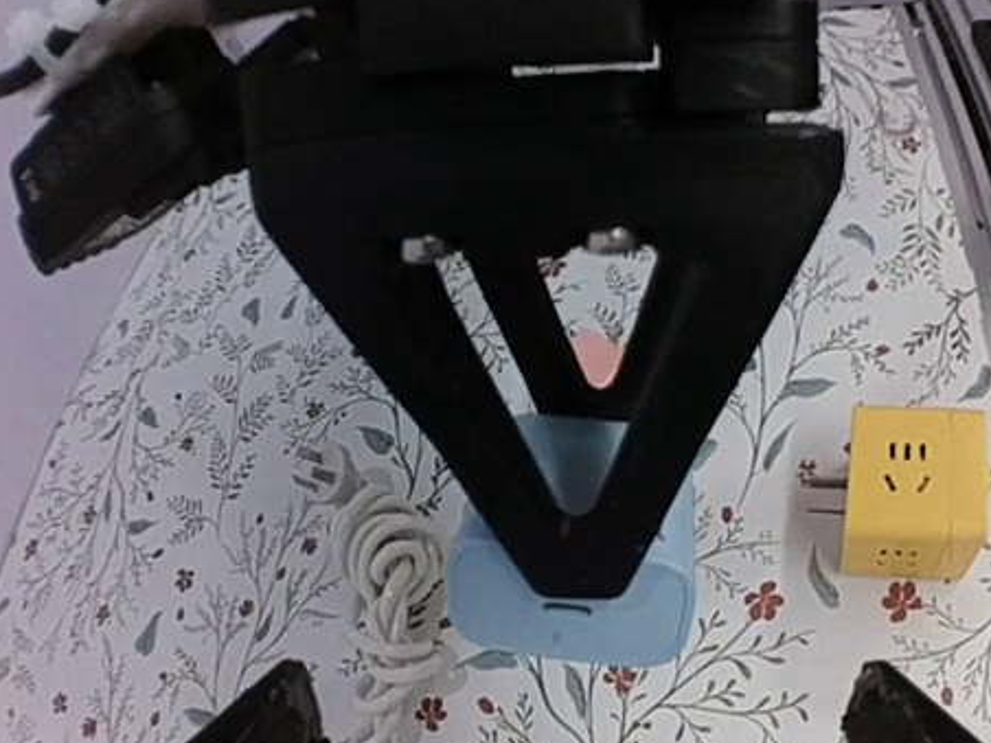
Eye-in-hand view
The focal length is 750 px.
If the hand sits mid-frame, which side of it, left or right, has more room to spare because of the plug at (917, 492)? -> left
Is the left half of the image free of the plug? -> yes
